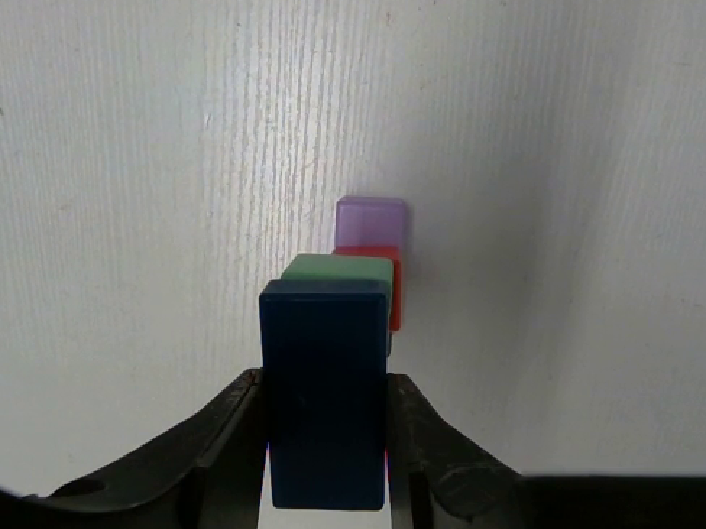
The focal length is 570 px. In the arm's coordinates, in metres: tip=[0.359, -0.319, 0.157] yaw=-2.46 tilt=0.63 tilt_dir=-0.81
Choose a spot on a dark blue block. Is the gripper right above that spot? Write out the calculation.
Dark blue block: at (323, 403)
Spot straight below the gripper: (327, 385)
Error right in the picture ≈ 0.000 m
Error up in the picture ≈ -0.003 m
Picture right, in the arm's axes = (cos(yaw), sin(yaw)) = (cos(-2.46), sin(-2.46)) = (-0.777, -0.630)
Picture up, in the arm's axes = (-sin(yaw), cos(yaw)) = (0.630, -0.777)
Move = error right * picture right + error up * picture up = 0.000 * (-0.777, -0.630) + (-0.003) * (0.630, -0.777) = (-0.002, 0.002) m
Target = tip + move = (0.359, -0.319) + (-0.002, 0.002) = (0.357, -0.317) m
Length of the move = sqrt((-0.002)^2 + 0.002^2) = 0.003 m
Lined up (within 0.02 m)? 0.003 < 0.02, so yes
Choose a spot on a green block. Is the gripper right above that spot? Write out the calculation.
Green block: at (337, 271)
Spot straight below the gripper: (327, 385)
Error right in the picture ≈ 0.002 m
Error up in the picture ≈ 0.028 m
Picture right, in the arm's axes = (cos(yaw), sin(yaw)) = (cos(-2.46), sin(-2.46)) = (-0.777, -0.630)
Picture up, in the arm's axes = (-sin(yaw), cos(yaw)) = (0.630, -0.777)
Move = error right * picture right + error up * picture up = 0.002 * (-0.777, -0.630) + 0.028 * (0.630, -0.777) = (0.016, -0.023) m
Target = tip + move = (0.359, -0.319) + (0.016, -0.023) = (0.375, -0.342) m
Length of the move = sqrt(0.016^2 + (-0.023)^2) = 0.028 m
Lined up (within 0.02 m)? 0.028 >= 0.02, so no
